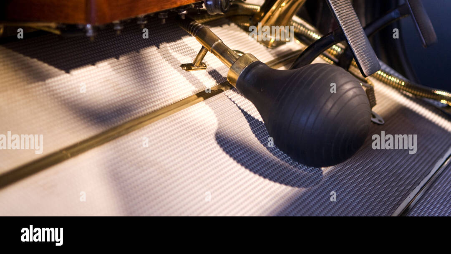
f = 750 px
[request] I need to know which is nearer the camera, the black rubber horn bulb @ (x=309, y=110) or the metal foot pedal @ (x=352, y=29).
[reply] the black rubber horn bulb
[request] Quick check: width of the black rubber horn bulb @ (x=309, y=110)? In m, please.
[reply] 0.099 m
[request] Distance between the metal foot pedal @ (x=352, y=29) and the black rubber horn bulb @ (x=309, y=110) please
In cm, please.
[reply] 16.2 cm
